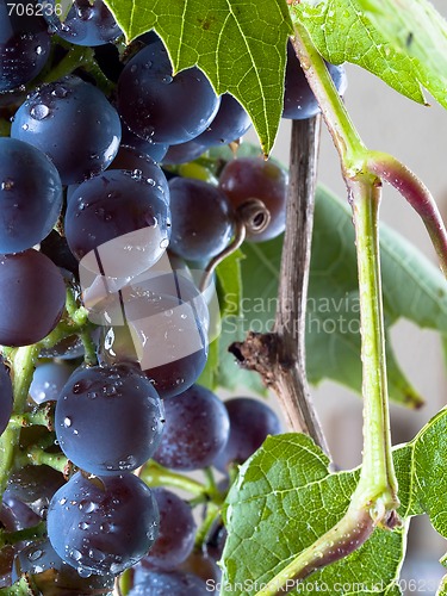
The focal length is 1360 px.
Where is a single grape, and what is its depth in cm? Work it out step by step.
Pixel: (103, 522)
Edges: (48, 531), (157, 514)
Span in pixels = sqrt((157 - 48)**2 + (531 - 514)**2) = 110 px
Physical span ~ 1.6 cm
Distance from the camera = focal length * physical span / span in pixels = 1360 * 1.6 / 110 = 19.8 cm
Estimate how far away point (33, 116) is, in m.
0.196
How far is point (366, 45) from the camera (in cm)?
20.3
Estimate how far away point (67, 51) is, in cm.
20.6
